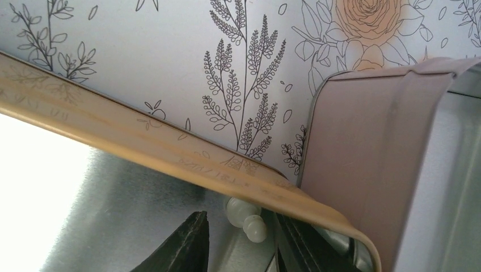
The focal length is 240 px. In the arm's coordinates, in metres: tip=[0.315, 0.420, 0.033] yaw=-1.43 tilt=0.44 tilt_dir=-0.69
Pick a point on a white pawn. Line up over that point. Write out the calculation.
White pawn: at (243, 212)
Where the gripper would land: (242, 218)
Error right in the image ≈ 0.000 m
Error up in the image ≈ 0.002 m
Image right, in the arm's axes = (cos(yaw), sin(yaw)) = (cos(-1.43), sin(-1.43)) = (0.140, -0.990)
Image up, in the arm's axes = (-sin(yaw), cos(yaw)) = (0.990, 0.140)
Move = error right × image right + error up × image up = 0.000 × (0.140, -0.990) + 0.002 × (0.990, 0.140) = (0.002, 0.000) m
Goal = tip + move = (0.315, 0.420) + (0.002, 0.000) = (0.317, 0.420) m
Distance to move = √(0.002² + 0.000²) = 0.002 m
Lined up already (within 0.02 m)? 0.002 < 0.02, so yes
